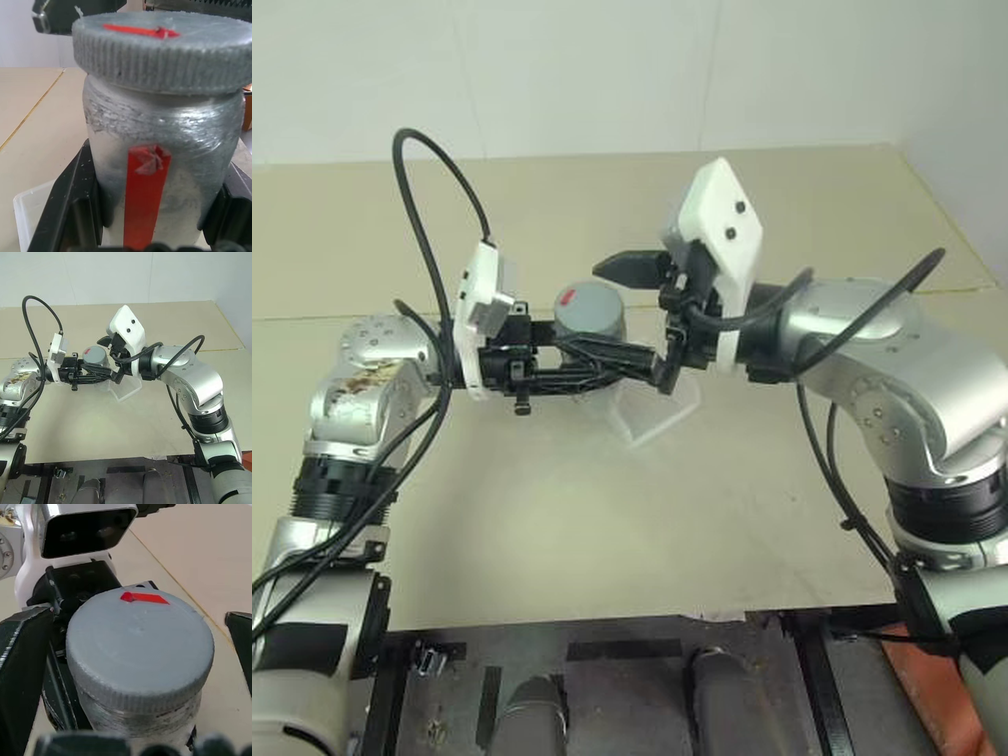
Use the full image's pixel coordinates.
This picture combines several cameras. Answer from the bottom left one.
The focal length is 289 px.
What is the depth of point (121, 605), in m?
0.101
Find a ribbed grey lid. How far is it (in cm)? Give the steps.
Position in the image: (140, 648)
Edge pixels: (66, 650), (213, 650)
Apparent span = 213 − 66 = 147 px
Actual span ≈ 4.5 cm
Depth = focal length × actual span ÷ apparent span = 289 × 4.5 ÷ 147 = 8.8 cm
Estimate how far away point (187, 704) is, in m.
0.083
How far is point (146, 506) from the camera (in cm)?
14.2
